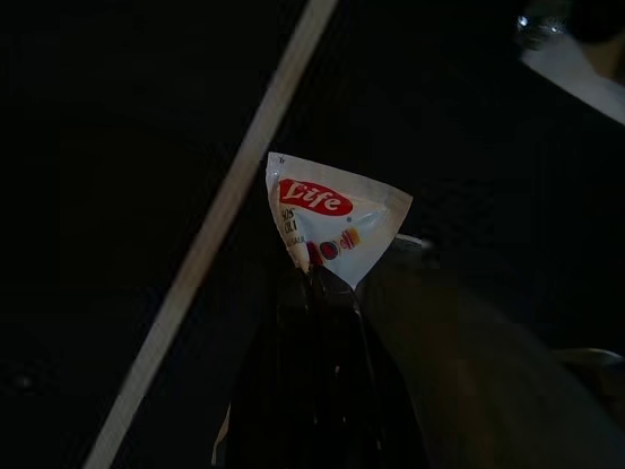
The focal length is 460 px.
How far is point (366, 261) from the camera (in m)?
0.115
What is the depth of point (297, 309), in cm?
8.6
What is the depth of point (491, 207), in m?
0.618
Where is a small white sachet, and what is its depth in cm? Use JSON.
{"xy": [333, 213], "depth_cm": 11.6}
